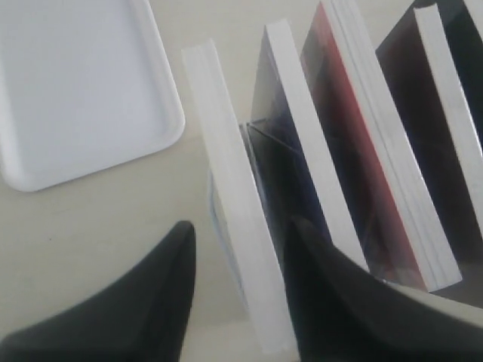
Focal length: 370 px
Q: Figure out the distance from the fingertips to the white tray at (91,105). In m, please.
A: approx. 0.344 m
